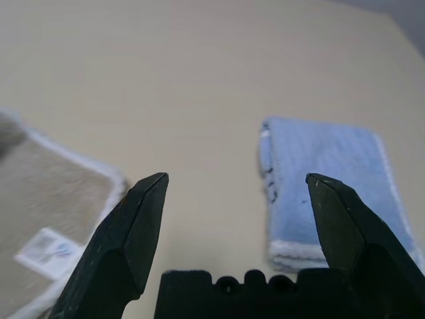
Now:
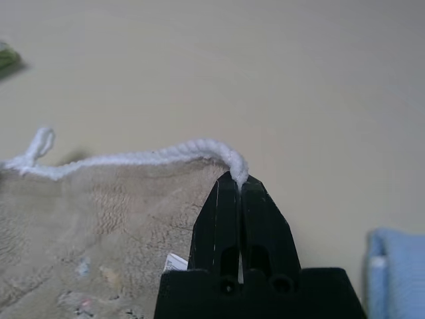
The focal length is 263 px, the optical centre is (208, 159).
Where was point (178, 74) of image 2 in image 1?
[81, 27]
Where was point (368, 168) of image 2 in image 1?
[256, 84]
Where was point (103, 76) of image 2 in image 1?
out of view
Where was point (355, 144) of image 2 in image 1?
[245, 70]
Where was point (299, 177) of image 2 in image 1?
[199, 91]
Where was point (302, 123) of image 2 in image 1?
[199, 58]
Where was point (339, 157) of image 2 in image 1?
[232, 78]
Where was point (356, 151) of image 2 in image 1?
[246, 74]
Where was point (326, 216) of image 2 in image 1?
[223, 113]
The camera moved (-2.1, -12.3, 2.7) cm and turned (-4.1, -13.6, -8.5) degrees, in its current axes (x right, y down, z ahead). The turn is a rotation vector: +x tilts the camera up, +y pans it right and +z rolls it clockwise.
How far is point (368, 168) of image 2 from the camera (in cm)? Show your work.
In image 1: (256, 84)
Lens distortion: small
Corrected for the turn = (256, 84) rotated by (4.1, 13.6, 8.5) degrees = (340, 70)
Parallax in y = 70 - 168 = -98 px
Pixels from centre = 70 - 159 = -89 px
Depth = (focal length × move down - pixels from centre × move ahead) / parallax = (263 × (-12.3) - (-89) × 2.7) / (-98) = (-3234.9 - (-240.3)) / (-98) = -2994.6 / (-98) = 30.6 cm
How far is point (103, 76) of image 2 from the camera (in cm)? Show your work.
In image 1: out of view, so can't triangulate
Estimated depth ≈ 35.5 cm
